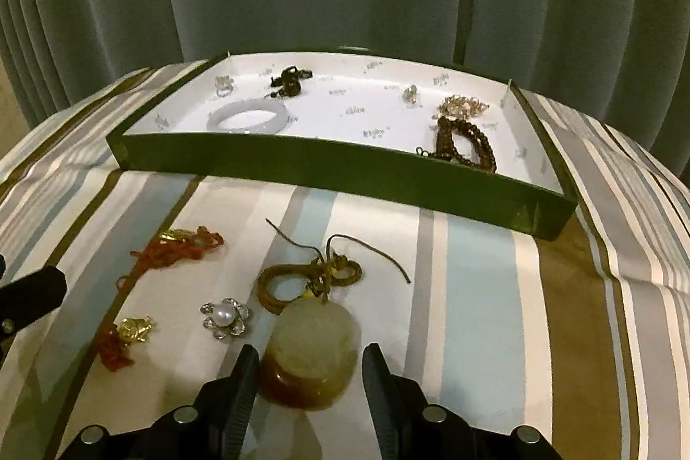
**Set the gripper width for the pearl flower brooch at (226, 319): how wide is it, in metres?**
~0.023 metres

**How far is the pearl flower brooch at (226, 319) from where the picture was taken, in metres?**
~0.137 metres

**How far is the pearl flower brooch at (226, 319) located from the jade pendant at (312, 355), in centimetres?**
~4.2 centimetres

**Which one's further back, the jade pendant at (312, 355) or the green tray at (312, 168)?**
the green tray

